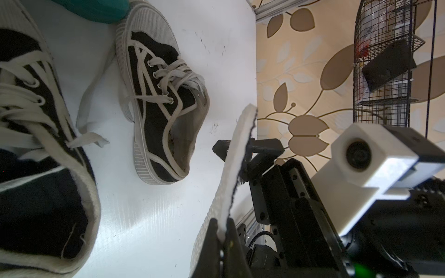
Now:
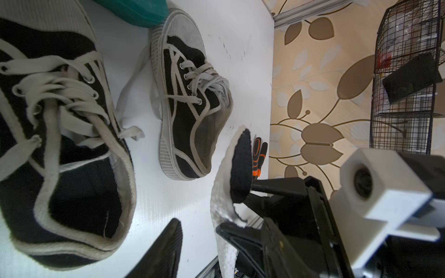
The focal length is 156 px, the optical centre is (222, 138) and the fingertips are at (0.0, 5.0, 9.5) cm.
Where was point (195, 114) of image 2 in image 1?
[166, 115]
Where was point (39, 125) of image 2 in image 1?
out of view
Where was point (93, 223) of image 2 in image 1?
[49, 244]
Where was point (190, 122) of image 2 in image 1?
[161, 123]
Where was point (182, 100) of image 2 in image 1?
[151, 100]
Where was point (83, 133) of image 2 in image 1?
[21, 145]
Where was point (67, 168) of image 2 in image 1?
[9, 185]
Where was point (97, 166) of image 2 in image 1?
[55, 179]
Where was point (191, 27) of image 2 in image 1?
[159, 21]
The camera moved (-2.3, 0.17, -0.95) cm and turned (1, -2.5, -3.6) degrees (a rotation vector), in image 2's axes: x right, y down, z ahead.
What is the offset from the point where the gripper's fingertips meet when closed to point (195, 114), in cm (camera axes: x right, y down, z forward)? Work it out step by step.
Same point in image 1: (166, 115)
Lens distortion: small
Corrected for the turn = (166, 115) rotated by (-1, 2.5, 3.6) degrees = (175, 115)
Disparity in x = 175 − 195 = -20 px
Pixels from centre = 175 − 222 = -47 px
Depth = (focal length × move right − pixels from centre × move ahead) ÷ disparity = (156 × (-2.3) − (-47) × (-0.95)) ÷ (-20) = (-358.8 − 44.65) ÷ (-20) = -403.45 ÷ (-20) = 20.2 cm
Right of the camera ≈ -3.5 cm
Down from the camera ≈ -2.9 cm
From the fingertips = (right, down, depth) − fingertips = (-3.5, -2.9, 20.2) − (0.0, 5.0, 9.5) = (-3.5, -7.9, 10.7) cm
Between the fingers? no
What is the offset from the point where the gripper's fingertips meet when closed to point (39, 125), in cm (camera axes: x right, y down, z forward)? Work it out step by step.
Same point in image 1: out of view, so can't triangulate
Estimated depth ≈ 10.9 cm
Right of the camera = (x − centre x) × depth ÷ focal length = (39 − 222) × 10.9 ÷ 156 = -12.8 cm
Down from the camera = (y − centre y) × depth ÷ focal length = (125 − 138) × 10.9 ÷ 156 = -0.9 cm
From the fingertips = (right, down, depth) − fingertips = (-12.8, -0.9, 10.9) − (0.0, 5.0, 9.5) = (-12.8, -5.9, 1.4) cm
Between the fingers? no
